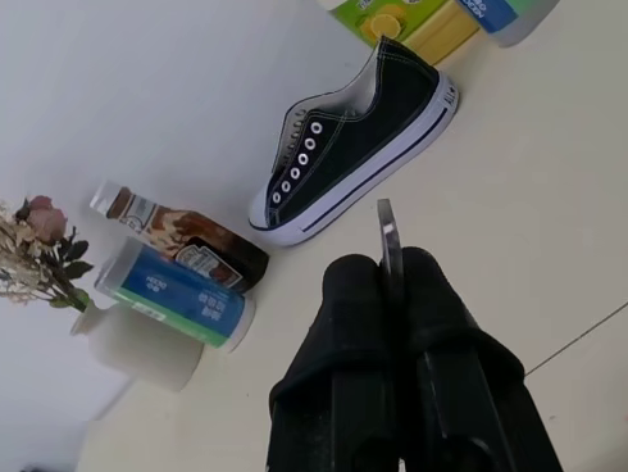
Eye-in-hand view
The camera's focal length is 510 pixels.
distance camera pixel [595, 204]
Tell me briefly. The estimated depth of pixel [595, 204] from the camera is 237 millimeters.
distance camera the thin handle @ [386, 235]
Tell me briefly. The estimated depth of the thin handle @ [386, 235] from the camera is 86 millimeters.
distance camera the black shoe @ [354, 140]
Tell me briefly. The estimated depth of the black shoe @ [354, 140] from the camera is 436 millimeters.
